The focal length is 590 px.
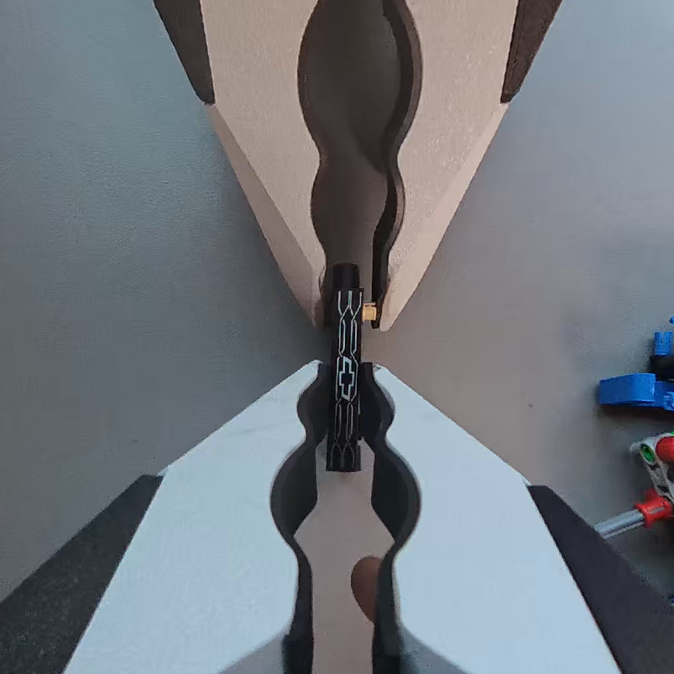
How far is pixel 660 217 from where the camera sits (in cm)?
19.5

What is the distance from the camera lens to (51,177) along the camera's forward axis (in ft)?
0.616

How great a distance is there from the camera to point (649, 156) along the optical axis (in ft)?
0.649

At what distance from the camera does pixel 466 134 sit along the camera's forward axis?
138 mm

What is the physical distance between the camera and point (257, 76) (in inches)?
5.18

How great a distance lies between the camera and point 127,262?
18.4cm

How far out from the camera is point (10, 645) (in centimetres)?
6.5

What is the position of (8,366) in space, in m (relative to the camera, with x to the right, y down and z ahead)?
(-0.097, 0.010, 0.177)

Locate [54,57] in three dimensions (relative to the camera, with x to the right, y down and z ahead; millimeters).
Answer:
(-85, -82, 194)

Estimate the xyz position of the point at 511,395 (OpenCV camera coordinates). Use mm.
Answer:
(55, 20, 182)

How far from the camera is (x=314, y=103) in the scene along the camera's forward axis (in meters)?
0.196

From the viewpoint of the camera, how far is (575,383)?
0.184 meters
